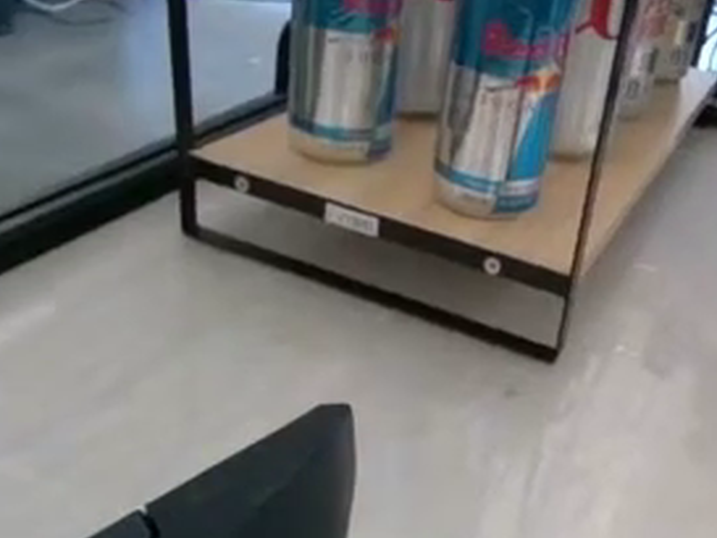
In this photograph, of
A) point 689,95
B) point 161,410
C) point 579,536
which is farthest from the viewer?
point 689,95

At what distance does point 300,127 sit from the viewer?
17.13 inches

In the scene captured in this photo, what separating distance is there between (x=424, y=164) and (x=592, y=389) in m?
0.147

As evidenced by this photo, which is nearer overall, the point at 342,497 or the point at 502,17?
the point at 342,497

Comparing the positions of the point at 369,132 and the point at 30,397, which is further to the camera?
the point at 369,132

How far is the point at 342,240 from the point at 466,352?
0.094 meters

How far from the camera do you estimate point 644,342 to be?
396mm

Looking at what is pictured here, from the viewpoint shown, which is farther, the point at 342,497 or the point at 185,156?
the point at 185,156

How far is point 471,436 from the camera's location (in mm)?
333

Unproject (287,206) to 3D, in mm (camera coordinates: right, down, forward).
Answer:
(-32, -30, 418)

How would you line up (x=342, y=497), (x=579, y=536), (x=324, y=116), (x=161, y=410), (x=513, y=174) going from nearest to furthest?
1. (x=342, y=497)
2. (x=579, y=536)
3. (x=161, y=410)
4. (x=513, y=174)
5. (x=324, y=116)

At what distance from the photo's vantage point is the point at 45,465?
12.43 inches

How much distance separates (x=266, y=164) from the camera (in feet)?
1.410

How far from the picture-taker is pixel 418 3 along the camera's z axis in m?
0.416

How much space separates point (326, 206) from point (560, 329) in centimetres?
12.2

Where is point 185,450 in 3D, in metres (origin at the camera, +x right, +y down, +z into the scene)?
(-0.061, 0.066, 0.324)

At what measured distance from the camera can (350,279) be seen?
0.431 meters

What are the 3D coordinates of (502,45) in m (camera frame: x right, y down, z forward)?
(0.061, -0.094, 0.354)

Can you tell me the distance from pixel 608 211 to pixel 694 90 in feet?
0.789

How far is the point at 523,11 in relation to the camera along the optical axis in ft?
1.135

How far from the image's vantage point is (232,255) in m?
0.450

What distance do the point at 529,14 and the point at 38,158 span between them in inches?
85.52

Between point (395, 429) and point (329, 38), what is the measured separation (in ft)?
0.608
